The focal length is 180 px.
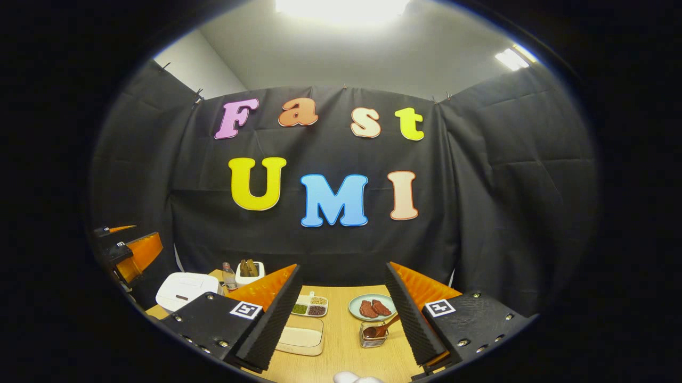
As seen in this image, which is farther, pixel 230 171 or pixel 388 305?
pixel 230 171

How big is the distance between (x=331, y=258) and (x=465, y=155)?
1084mm

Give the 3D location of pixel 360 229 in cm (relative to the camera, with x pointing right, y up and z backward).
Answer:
(9.5, -20.3, -89.4)

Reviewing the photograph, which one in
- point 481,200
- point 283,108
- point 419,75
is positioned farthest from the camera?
point 419,75

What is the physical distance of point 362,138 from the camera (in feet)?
3.124

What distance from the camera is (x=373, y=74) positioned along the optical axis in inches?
67.41

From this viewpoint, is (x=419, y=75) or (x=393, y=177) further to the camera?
(x=419, y=75)

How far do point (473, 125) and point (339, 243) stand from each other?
3.932 feet

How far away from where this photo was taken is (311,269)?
0.849 meters

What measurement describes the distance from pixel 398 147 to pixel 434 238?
651mm

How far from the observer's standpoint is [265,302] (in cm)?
7.6

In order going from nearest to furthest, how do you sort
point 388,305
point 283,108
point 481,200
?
1. point 388,305
2. point 481,200
3. point 283,108

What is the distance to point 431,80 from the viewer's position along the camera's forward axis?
1.597 meters

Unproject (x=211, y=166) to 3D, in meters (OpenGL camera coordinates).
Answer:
(-0.780, 0.196, -0.799)

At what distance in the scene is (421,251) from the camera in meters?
0.880

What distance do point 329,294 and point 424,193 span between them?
2.630 ft

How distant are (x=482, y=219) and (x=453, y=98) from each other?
3.397 ft

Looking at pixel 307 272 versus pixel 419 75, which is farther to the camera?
pixel 419 75

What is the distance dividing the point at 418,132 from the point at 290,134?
81.8 centimetres

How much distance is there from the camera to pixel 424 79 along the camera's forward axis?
5.286ft

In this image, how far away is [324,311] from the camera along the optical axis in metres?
0.522

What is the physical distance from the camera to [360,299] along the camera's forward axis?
614 millimetres

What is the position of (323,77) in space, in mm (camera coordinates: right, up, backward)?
(-258, 1840, -1848)
